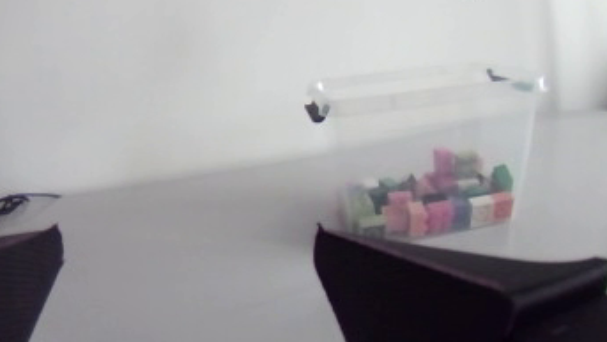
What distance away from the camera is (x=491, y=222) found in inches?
18.52

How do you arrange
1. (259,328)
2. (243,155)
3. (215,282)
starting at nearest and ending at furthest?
(259,328), (215,282), (243,155)

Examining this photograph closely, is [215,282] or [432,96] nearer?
[432,96]

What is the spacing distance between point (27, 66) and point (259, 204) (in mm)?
537

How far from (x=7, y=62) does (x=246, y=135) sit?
0.522 m

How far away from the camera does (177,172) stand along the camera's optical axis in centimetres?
78.8

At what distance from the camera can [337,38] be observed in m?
0.791

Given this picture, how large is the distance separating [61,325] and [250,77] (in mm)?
571

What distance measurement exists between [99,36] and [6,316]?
744 millimetres

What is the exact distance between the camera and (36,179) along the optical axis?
71.0cm

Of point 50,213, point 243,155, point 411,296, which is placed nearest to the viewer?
point 411,296

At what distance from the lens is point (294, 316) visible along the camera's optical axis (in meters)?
0.366

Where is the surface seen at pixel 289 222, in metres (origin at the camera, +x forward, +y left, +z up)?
(0.557, 0.018, -0.071)

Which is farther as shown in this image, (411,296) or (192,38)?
(192,38)

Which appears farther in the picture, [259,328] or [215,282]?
[215,282]

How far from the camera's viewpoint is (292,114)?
2.669ft

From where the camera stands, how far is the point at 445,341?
61mm

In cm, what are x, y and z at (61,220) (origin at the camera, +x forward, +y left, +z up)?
(60.9, 41.8, -9.7)

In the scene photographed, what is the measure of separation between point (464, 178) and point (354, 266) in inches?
15.41

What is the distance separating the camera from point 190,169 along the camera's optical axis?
0.792 metres

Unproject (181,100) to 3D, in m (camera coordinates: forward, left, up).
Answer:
(0.745, 0.236, 0.138)

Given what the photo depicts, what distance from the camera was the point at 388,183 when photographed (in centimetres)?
43.5

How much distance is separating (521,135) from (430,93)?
140mm
